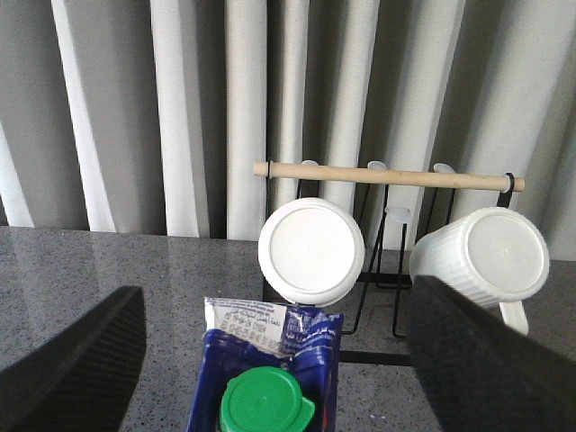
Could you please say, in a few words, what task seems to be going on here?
Possibly picking up the blue packet.

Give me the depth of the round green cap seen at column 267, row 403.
17.2 centimeters.

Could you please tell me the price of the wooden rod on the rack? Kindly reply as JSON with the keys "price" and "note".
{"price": null, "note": "The price can't be told from the photo."}

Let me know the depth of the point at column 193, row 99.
52.8 centimeters.

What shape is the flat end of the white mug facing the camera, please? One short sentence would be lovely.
It is round.

